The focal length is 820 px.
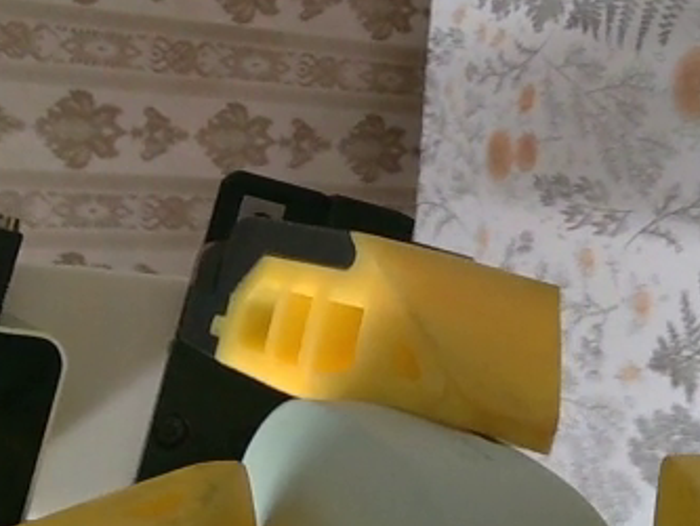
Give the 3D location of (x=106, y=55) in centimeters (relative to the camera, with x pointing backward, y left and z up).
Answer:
(-73.1, 21.2, 18.2)

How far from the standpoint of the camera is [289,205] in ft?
0.59

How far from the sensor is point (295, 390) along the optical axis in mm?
127

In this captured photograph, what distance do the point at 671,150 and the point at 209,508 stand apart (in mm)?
414

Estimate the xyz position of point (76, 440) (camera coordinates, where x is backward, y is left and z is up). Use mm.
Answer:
(-171, 53, -34)

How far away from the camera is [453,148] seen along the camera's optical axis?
2.281 ft

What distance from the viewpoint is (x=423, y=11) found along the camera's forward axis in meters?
0.81

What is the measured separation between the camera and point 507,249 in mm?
611

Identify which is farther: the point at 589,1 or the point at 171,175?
the point at 171,175

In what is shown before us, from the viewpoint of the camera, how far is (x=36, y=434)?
160mm

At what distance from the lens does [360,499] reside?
90 mm

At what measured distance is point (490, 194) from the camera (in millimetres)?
635

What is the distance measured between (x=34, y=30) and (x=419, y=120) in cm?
36.3

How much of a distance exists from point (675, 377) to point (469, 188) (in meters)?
0.27

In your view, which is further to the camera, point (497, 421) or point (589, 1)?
point (589, 1)

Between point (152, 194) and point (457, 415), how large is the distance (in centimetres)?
69.2

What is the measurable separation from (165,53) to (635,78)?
443 mm

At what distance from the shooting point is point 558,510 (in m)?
0.09

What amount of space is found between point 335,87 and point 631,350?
0.43 metres

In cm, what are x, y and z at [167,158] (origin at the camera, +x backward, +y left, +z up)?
(-76.4, 16.4, 9.6)

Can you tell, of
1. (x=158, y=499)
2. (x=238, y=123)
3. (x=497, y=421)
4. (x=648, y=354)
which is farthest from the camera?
(x=238, y=123)

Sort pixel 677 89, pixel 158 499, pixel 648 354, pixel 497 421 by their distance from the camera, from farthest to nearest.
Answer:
pixel 648 354 > pixel 677 89 > pixel 497 421 > pixel 158 499

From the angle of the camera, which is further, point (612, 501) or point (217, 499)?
point (612, 501)
